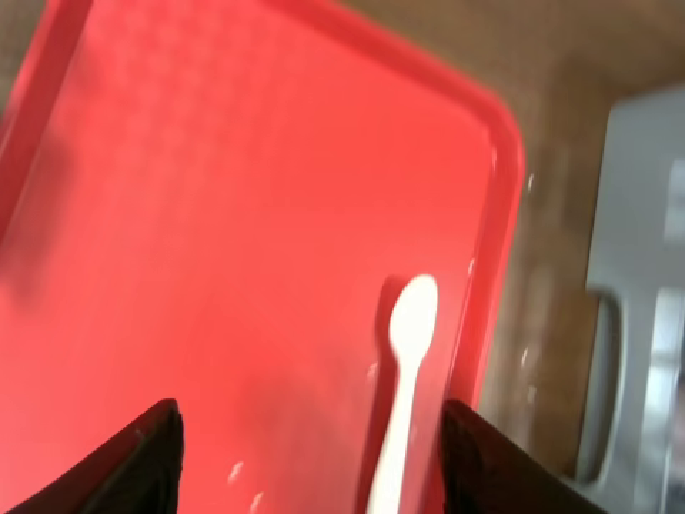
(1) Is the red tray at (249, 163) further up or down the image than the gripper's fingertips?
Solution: Up.
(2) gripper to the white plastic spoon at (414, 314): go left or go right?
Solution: Right.
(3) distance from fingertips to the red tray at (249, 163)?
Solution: 19.5 cm.
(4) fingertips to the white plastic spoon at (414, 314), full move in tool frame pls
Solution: Right 6.3 cm, then down 8.7 cm, then forward 17.3 cm.
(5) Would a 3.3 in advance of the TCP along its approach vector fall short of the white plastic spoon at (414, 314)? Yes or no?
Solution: Yes.
